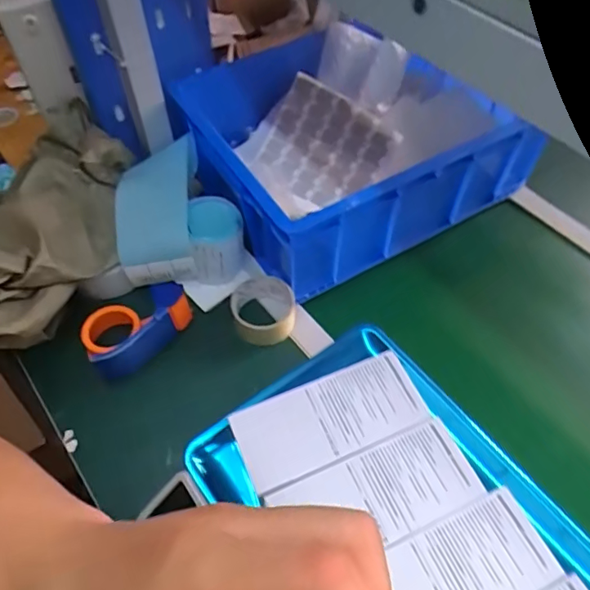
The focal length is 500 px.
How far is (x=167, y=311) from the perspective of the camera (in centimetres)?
62.0

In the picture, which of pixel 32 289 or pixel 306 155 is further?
pixel 306 155

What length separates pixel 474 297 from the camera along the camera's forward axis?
947 millimetres

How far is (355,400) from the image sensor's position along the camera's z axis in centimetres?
43.8

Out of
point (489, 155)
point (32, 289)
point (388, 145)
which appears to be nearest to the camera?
point (32, 289)

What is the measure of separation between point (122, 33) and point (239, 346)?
406mm

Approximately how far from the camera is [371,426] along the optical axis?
1.395 feet

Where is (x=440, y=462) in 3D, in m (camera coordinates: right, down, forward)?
(0.119, 0.136, 0.408)

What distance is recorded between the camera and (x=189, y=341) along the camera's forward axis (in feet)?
2.247

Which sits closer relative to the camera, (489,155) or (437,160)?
(437,160)

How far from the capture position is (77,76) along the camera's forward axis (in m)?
0.851

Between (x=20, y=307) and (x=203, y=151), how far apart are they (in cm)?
31.9

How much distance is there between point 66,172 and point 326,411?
537mm

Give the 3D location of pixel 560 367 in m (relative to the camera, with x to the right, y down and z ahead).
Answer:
(0.545, 0.148, 1.024)

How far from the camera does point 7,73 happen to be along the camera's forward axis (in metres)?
0.995

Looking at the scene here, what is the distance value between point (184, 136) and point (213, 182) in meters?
0.088

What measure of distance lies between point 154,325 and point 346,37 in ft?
1.791

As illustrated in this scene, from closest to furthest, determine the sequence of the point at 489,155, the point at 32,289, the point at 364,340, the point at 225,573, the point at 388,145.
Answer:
the point at 225,573
the point at 364,340
the point at 32,289
the point at 489,155
the point at 388,145

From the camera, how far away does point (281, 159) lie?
79.2 cm

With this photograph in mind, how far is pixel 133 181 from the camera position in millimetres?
726

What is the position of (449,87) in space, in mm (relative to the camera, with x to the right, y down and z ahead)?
(257, -345, 830)

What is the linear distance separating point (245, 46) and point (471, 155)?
554mm

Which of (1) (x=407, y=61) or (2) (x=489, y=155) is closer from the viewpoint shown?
(2) (x=489, y=155)
